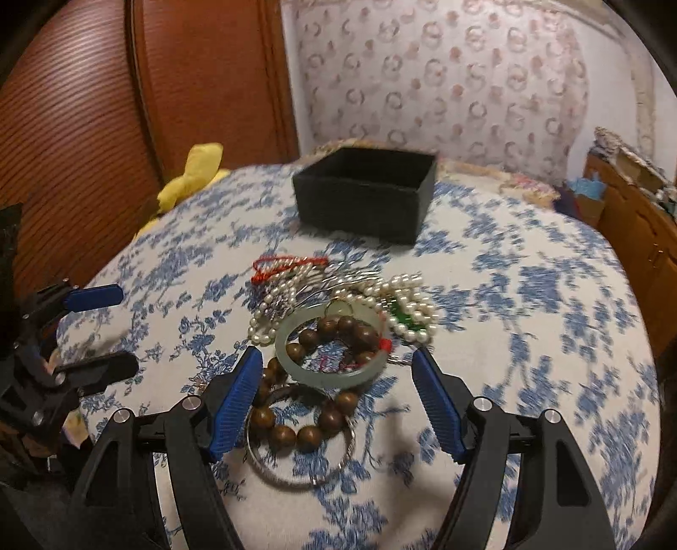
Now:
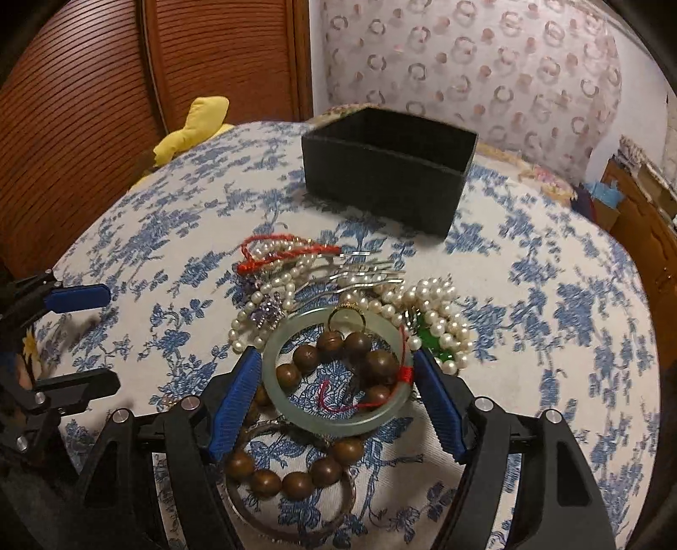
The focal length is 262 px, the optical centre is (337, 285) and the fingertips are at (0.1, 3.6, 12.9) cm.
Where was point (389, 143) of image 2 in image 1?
[363, 174]
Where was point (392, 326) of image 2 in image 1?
[373, 312]
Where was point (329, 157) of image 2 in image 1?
[315, 192]
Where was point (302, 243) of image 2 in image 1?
[300, 259]
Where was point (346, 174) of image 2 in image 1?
[330, 204]
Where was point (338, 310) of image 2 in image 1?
[331, 304]
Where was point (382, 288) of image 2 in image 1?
[364, 285]
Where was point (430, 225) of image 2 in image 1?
[402, 237]
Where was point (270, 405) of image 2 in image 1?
[284, 373]
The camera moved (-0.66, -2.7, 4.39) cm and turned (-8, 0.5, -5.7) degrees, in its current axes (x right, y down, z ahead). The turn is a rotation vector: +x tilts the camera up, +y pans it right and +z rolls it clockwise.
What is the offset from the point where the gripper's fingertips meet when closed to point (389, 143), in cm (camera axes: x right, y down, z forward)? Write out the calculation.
Match in image 1: (363, 174)
Lens distortion: too large to triangulate
Estimated depth ≈ 26.4 cm
Right of the camera ≈ 6.0 cm
Down from the camera ≈ -16.4 cm
Offset = (right, down, depth) - fingertips = (6.0, -16.4, 26.4) - (0.1, 3.6, 12.9) = (5.9, -20.0, 13.5) cm
Between the fingers? no
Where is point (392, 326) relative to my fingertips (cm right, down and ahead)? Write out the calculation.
Match in image 1: (373, 312)
Lens distortion: small
With the camera's turn undone = (373, 312) rotated by (8, -0.5, 5.7) degrees = (369, 279)
Parallax in y = 279 - 326 = -47 px
Pixels from centre = 279 - 285 = -6 px
Depth = (focal length × move down - pixels from centre × move ahead) / parallax = (262 × (-2.7) - (-6) × 4.39) / (-47) = (-707.4 - (-26.34)) / (-47) = -681.06 / (-47) = 14.5 cm
Right of the camera = (x - centre x) × depth / focal length = (392 - 337) × 14.5 / 262 = 3.0 cm
Down from the camera = (y - centre y) × depth / focal length = (326 - 285) × 14.5 / 262 = 2.3 cm
Offset = (right, down, depth) - fingertips = (3.0, 2.3, 14.5) - (0.1, 3.6, 12.9) = (2.9, -1.3, 1.6) cm
Between the fingers? no
